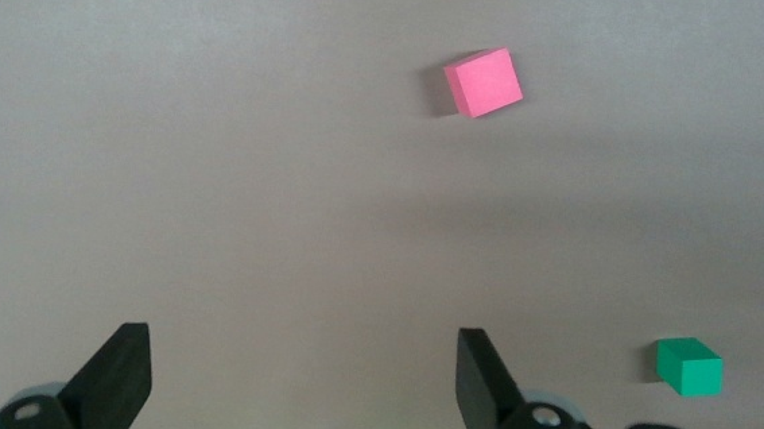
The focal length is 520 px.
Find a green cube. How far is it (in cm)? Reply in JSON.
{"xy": [687, 363], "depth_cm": 63.7}
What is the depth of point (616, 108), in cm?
62.9
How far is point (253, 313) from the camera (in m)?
0.676
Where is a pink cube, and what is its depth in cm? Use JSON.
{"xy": [484, 82], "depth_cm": 56.5}
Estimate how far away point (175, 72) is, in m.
0.619
